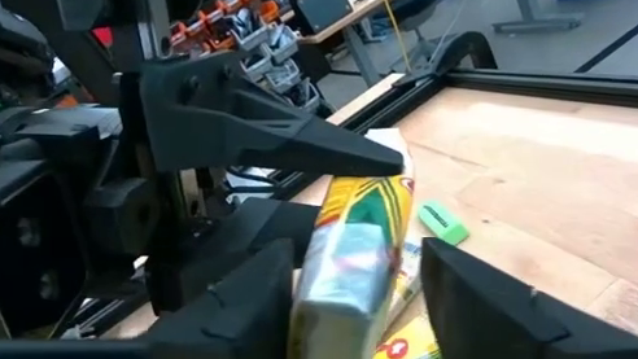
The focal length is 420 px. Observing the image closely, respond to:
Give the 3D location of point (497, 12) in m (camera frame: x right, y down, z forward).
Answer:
(1.354, -1.272, 3.207)

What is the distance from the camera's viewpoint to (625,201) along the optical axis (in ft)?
0.947

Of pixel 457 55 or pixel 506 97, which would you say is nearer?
pixel 506 97

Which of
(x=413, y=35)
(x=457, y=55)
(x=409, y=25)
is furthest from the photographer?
(x=413, y=35)

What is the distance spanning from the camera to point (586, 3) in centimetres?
268.9

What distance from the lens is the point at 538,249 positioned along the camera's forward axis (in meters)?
0.294

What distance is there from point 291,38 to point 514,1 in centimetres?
206.3

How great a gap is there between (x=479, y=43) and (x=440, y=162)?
0.252 metres

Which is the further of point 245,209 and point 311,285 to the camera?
point 245,209

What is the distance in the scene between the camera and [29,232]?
0.111 metres

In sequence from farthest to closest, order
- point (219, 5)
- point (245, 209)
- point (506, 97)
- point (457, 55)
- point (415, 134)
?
point (219, 5), point (457, 55), point (415, 134), point (506, 97), point (245, 209)

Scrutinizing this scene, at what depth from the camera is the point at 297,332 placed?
0.084 metres

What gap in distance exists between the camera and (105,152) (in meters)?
0.134

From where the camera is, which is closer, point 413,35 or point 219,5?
point 219,5

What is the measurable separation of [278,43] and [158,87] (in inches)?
82.39

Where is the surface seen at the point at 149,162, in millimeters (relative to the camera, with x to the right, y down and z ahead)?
(-56, -6, 139)

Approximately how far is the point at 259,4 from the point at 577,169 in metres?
1.985

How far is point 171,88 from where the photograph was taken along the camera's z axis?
0.402ft

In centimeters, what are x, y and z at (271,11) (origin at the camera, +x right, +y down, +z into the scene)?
(-23.7, -84.1, 210.3)

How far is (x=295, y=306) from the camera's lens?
0.086 meters

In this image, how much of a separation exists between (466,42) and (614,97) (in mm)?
255

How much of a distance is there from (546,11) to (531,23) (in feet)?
0.910

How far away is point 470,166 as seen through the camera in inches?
16.25
